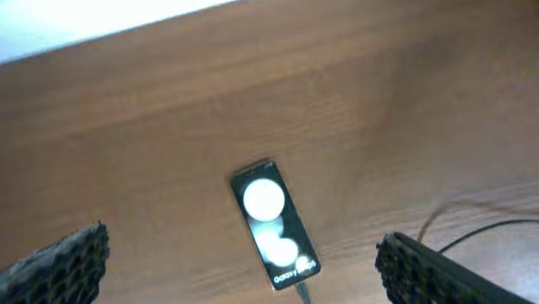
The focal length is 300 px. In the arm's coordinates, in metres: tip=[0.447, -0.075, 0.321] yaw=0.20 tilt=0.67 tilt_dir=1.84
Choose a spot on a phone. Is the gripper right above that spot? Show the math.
Phone: pixel (283, 246)
Where the gripper would land: (261, 215)
Error right in the picture ≈ 0.031 m
Error up in the picture ≈ -0.042 m
Picture right, in the arm's axes = (cos(yaw), sin(yaw)) = (cos(0.20), sin(0.20)) = (0.980, 0.199)
Picture up, in the arm's axes = (-sin(yaw), cos(yaw)) = (-0.199, 0.980)
Move = error right · picture right + error up · picture up = 0.031 · (0.980, 0.199) + (-0.042) · (-0.199, 0.980) = (0.039, -0.035) m
New position = tip + move = (0.447, -0.075) + (0.039, -0.035) = (0.486, -0.110) m
Length of the move = √(0.039² + (-0.035)²) = 0.052 m
Lined up (within 0.02 m)? 0.052 ≥ 0.02, so no
